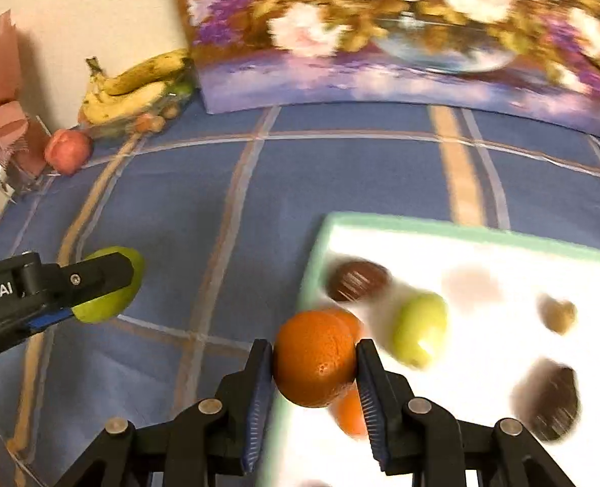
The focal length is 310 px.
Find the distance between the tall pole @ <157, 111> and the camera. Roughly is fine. There isn't a tall pole in this view.
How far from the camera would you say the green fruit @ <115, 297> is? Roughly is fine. approximately 12 cm
